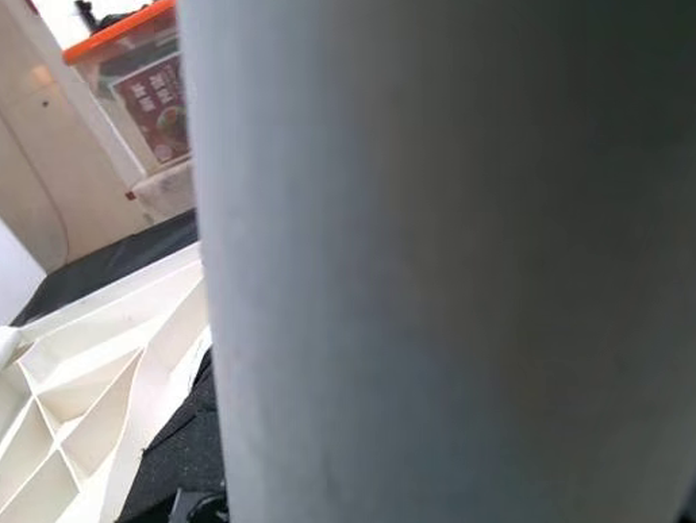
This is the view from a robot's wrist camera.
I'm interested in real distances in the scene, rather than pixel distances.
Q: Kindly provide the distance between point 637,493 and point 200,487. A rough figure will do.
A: 48 mm
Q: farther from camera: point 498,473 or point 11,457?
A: point 11,457
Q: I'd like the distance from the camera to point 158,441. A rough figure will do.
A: 74 mm
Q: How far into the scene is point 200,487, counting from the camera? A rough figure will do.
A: 65 mm
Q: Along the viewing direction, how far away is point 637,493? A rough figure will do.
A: 54 mm
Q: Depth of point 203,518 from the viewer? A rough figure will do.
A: 63 mm
